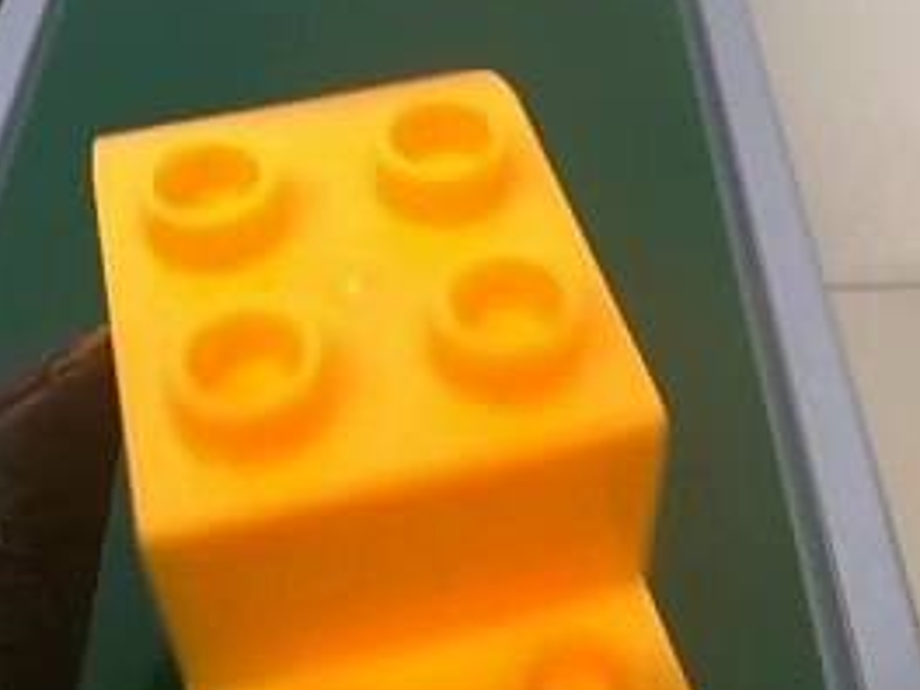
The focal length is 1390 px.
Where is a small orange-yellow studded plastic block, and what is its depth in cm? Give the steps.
Location: (395, 507)
Edge pixels: (150, 576), (659, 471)
Size in pixels = √((659 − 150)² + (576 − 471)²) = 520 px
Real size ≈ 3.1 cm
Distance from the camera = focal length × real size / size in pixels = 1390 × 3.1 / 520 = 8.3 cm
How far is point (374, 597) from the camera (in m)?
0.09
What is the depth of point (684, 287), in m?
0.14
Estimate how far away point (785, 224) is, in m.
0.15
